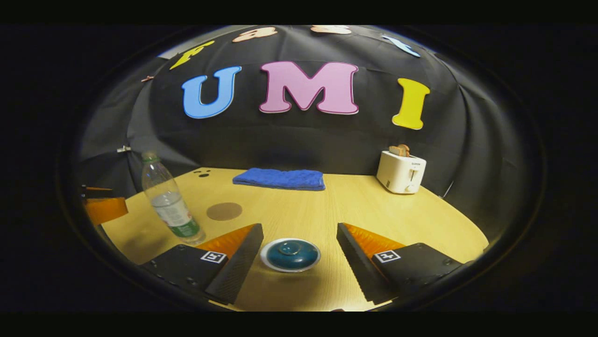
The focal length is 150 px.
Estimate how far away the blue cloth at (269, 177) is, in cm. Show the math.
Actual size ≈ 35.7 cm
Opposite edges: (236, 176), (323, 180)
Apparent size = √((323 − 236)² + (180 − 176)²) = 87 px
Depth = focal length × actual size ÷ apparent size = 150 × 35.7 ÷ 87 = 61.6 cm
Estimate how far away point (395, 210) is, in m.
0.381
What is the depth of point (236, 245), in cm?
9.5
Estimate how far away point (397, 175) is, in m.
0.484
